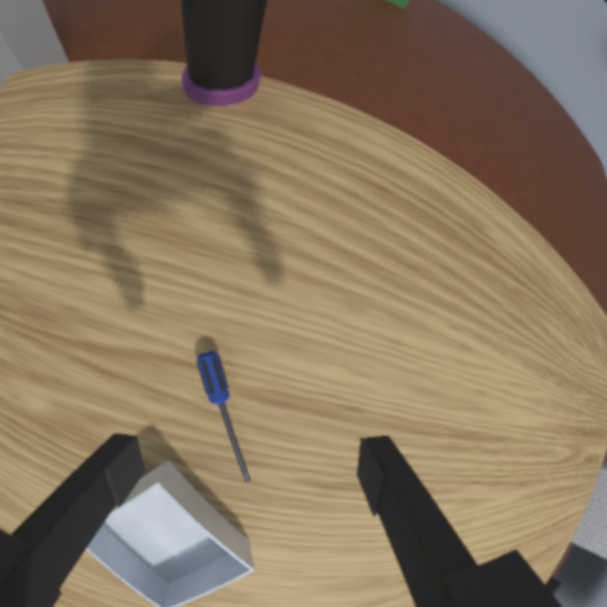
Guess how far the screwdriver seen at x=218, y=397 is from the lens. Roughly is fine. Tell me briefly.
I'd estimate 0.21 m.

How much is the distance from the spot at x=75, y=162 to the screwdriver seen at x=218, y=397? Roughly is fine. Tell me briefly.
Straight line: 0.29 m.

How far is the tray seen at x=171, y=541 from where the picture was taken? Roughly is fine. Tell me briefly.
The depth is 0.19 m.

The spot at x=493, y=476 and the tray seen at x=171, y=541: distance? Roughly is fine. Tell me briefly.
It comes to 0.42 m.

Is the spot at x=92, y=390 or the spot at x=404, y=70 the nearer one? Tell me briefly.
The spot at x=92, y=390 sits closer.

